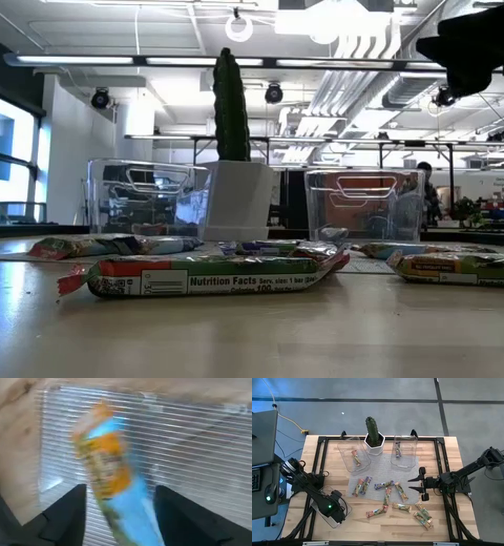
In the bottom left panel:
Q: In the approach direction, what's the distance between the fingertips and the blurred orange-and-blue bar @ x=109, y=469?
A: That'd be 11 mm.
